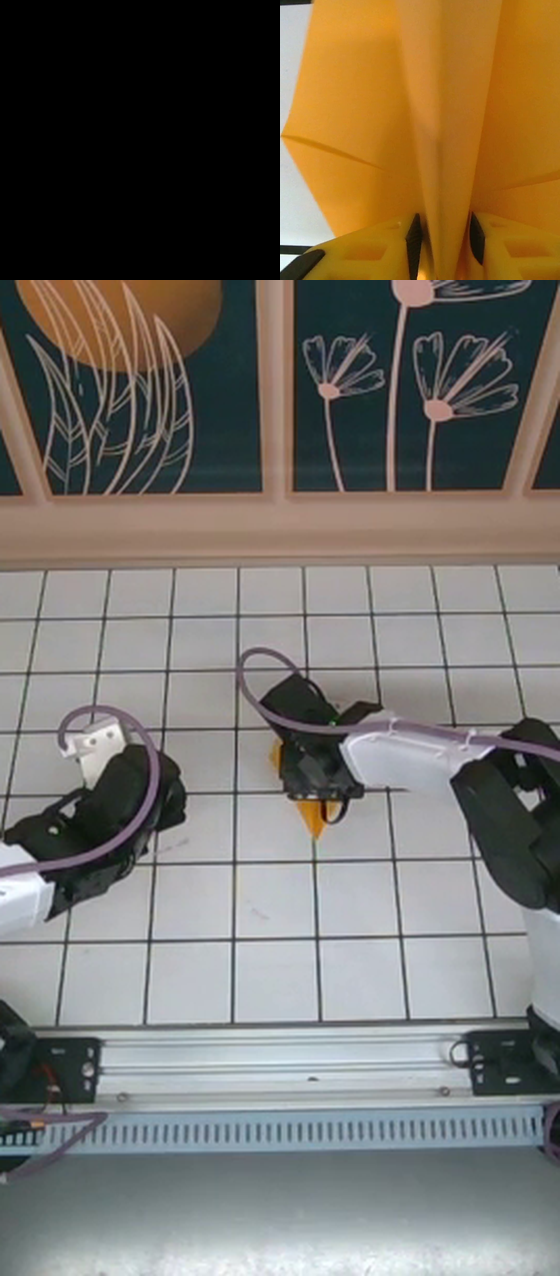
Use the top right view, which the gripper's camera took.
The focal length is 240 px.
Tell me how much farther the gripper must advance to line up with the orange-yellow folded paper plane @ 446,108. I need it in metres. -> Approx. 0.014 metres.
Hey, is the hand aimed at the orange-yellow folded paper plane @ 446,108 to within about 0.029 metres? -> Nope
